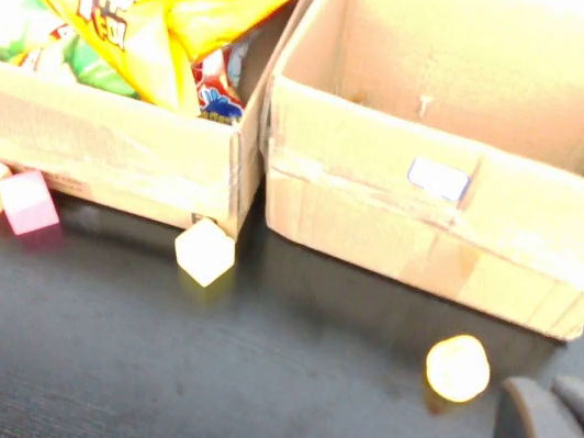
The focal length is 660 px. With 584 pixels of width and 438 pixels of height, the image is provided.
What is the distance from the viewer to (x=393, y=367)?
0.534 metres

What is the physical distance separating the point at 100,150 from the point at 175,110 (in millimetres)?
99

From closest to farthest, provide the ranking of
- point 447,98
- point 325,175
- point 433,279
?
1. point 325,175
2. point 433,279
3. point 447,98

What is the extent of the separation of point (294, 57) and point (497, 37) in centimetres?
19.8

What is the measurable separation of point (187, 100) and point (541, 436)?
0.417 meters

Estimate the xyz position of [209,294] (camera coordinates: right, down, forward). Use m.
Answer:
(-0.070, 0.064, 0.559)

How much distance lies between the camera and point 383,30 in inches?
23.96

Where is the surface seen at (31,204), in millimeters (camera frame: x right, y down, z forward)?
(-223, -12, 570)

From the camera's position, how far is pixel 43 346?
52.0 cm

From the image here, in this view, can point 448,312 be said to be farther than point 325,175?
Yes

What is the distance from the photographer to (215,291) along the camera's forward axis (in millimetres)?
561

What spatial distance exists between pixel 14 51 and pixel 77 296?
0.201 m

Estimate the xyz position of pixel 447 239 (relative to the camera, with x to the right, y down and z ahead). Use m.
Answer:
(0.116, 0.016, 0.503)

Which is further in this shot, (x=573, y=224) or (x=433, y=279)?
(x=433, y=279)

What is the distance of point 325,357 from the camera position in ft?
1.749

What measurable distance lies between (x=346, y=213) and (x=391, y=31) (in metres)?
0.190

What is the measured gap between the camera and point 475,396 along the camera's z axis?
0.525 m

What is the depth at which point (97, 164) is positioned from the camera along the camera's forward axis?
1.824 feet

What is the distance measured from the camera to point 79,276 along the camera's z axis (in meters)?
0.559

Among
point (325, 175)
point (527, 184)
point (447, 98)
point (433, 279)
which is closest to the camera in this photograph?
point (527, 184)

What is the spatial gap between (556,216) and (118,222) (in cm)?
36.1

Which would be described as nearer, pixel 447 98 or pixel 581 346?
pixel 581 346

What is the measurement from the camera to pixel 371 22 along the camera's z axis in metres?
0.606
